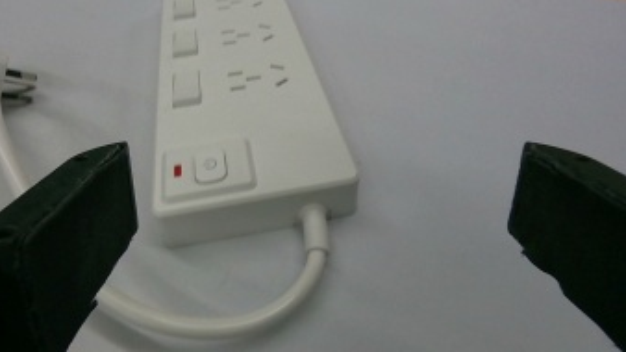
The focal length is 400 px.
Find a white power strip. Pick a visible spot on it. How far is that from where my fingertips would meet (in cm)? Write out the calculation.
Where the fingertips would meet: pixel (316, 152), depth ≈ 11.2 cm
White power strip: pixel (254, 160), depth ≈ 17.4 cm
Ahead = object depth - fingertip depth = 17.4 - 11.2 = 6.2 cm
Right of the fingertips ≈ -2.2 cm
Down from the fingertips ≈ 0.7 cm
Distance = √(ahead² + right² + down²) = √(6.2² + (-2.2)² + 0.7²) = 6.6 cm
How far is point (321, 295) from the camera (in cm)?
15.5
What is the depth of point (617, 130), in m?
0.211
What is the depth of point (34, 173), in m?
0.205
